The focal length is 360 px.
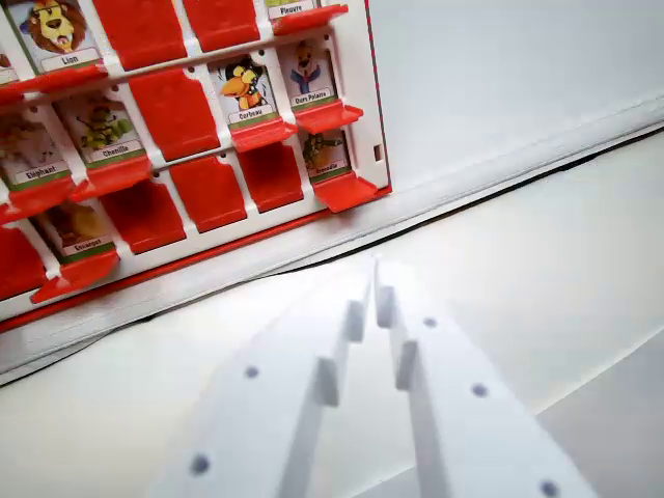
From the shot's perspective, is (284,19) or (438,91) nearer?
(284,19)

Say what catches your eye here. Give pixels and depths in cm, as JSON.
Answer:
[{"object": "white bench", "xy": [581, 270], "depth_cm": 23.6}, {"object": "red flap game board", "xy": [187, 156], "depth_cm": 16.9}]

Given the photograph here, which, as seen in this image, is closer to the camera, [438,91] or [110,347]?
[110,347]

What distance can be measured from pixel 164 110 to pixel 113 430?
15.9 centimetres

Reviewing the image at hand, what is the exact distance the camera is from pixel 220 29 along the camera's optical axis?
6.01 inches

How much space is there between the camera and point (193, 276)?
0.195 meters

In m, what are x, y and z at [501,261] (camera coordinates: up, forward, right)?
(-0.017, 0.232, 0.108)

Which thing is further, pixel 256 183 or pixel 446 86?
pixel 446 86

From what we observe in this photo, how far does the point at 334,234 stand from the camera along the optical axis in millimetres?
213

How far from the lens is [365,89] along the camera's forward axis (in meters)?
0.184

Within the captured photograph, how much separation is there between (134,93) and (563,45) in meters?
0.258

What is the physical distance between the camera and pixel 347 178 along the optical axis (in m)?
0.203

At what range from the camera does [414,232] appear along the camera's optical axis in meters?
0.233

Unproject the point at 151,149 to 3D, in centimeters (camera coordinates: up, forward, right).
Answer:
(3.9, 16.4, -8.2)

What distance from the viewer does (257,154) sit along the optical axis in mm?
180

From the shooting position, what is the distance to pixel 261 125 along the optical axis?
176 mm

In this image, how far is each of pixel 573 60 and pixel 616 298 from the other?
0.161 meters

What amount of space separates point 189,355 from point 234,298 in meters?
0.038
